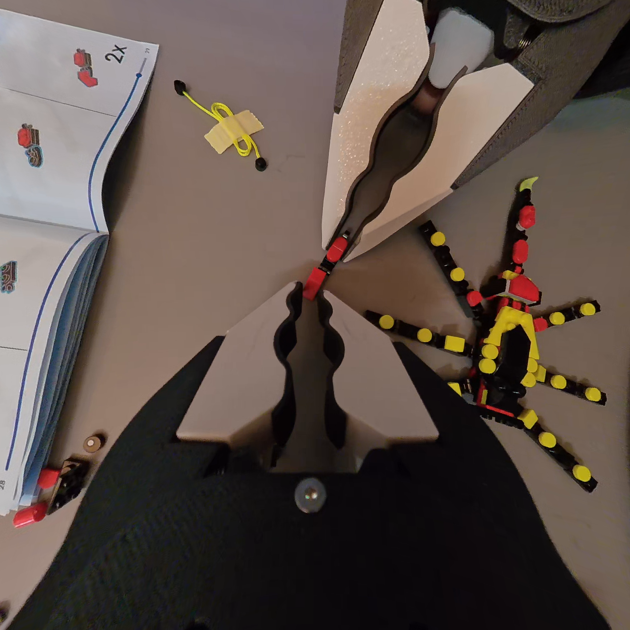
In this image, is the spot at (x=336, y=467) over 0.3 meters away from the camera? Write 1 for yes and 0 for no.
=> 0
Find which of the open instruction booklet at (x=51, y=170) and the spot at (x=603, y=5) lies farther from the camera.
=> the open instruction booklet at (x=51, y=170)
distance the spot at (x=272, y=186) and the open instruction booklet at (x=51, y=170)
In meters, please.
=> 0.110 meters
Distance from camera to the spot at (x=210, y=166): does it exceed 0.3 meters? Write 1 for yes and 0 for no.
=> 0
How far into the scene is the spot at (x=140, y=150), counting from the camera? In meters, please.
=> 0.155 meters
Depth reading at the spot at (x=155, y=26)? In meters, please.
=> 0.168 meters
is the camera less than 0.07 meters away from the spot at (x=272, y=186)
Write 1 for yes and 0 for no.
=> 0
